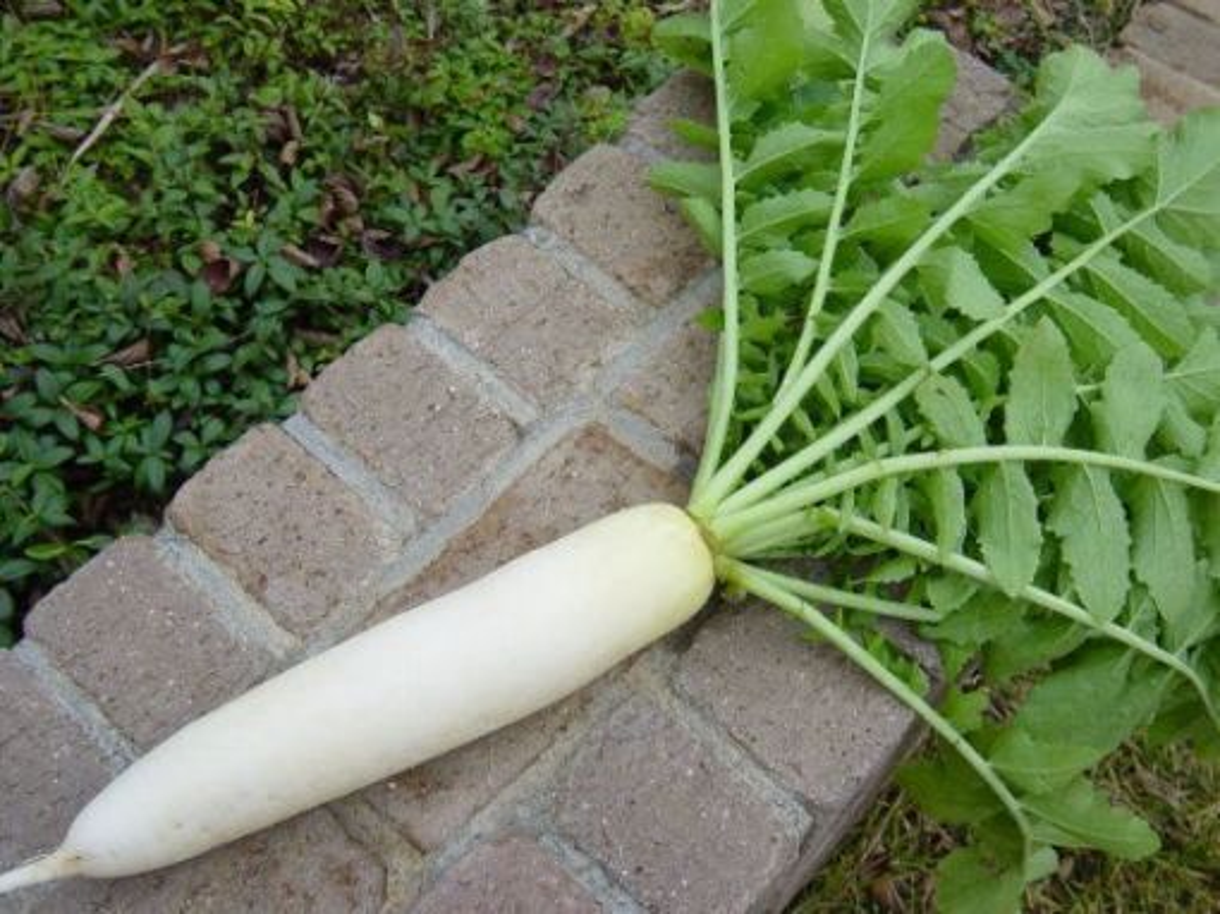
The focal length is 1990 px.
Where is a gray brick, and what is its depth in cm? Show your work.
Location: (544, 510)
Endpoints: (379, 611), (637, 458)
Apparent size = √((637 - 379)² + (611 - 458)²) = 300 px
Actual size ≈ 17.0 cm
Depth = focal length · actual size / apparent size = 1990 · 17.0 / 300 = 112.8 cm
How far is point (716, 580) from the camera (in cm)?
110.6
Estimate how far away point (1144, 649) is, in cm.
106.8
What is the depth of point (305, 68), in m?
1.454
